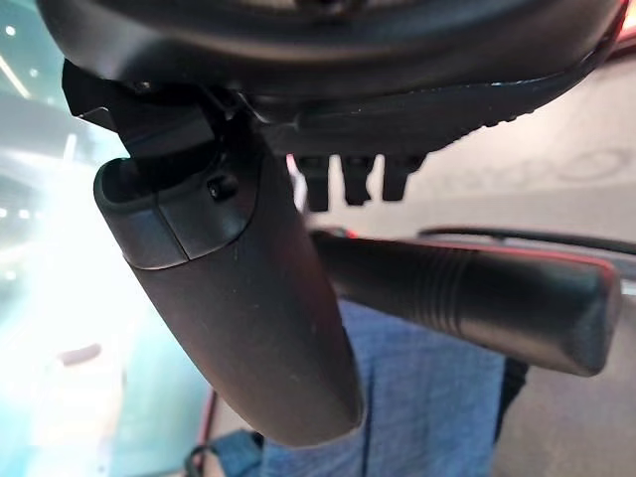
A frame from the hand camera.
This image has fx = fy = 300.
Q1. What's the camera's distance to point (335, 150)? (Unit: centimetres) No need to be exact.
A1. Roughly 8 cm.

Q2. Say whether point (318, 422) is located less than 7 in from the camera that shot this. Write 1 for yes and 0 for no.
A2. 1

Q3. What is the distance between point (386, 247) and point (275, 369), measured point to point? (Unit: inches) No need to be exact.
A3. They're about 3 in apart.

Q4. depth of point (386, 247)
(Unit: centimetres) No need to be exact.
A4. About 15 cm.

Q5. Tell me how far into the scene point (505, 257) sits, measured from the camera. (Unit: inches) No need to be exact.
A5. It's roughly 4 in from the lens.

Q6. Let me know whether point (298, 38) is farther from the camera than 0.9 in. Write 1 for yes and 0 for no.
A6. 1

